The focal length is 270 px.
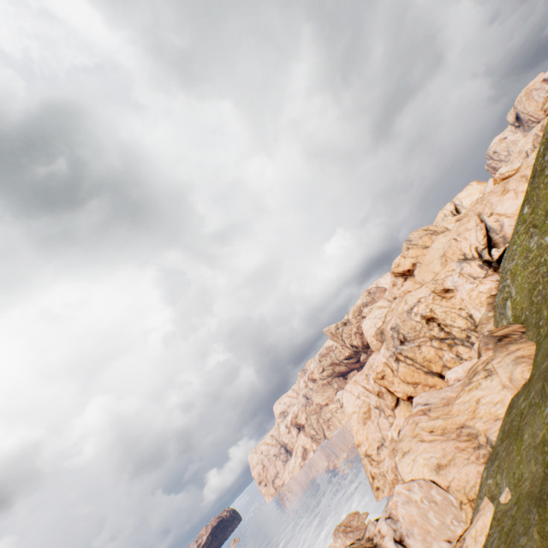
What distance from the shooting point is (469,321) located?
4478cm

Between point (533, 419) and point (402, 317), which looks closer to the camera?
point (533, 419)

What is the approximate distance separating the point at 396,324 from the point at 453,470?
3098cm

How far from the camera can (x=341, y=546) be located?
4022cm

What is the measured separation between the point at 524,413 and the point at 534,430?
2.71 meters

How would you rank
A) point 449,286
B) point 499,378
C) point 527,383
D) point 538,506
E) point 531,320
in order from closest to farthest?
point 538,506 < point 527,383 < point 499,378 < point 531,320 < point 449,286

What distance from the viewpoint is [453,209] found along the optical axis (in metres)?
75.1

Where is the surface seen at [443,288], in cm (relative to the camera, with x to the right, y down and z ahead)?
(3055, 255, 4950)

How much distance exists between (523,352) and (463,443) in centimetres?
970

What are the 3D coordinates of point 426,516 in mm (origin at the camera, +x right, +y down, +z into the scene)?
(10938, 17373, 19609)

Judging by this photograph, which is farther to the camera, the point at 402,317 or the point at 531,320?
the point at 402,317

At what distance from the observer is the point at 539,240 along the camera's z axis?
30.8 m

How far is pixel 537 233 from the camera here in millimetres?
31484

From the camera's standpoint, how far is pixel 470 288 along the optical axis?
45969 millimetres

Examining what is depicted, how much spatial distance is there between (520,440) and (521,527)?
5943 mm

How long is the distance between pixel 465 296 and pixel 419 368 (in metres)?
14.4

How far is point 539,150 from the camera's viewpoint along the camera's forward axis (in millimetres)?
35844

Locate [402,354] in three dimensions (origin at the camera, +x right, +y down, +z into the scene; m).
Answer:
(23.06, 14.48, 49.03)

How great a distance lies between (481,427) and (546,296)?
14.5 metres

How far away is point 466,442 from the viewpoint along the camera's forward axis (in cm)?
2345

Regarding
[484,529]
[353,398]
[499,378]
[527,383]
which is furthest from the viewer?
[353,398]

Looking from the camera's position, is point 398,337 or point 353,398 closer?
point 398,337

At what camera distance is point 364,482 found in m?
73.4
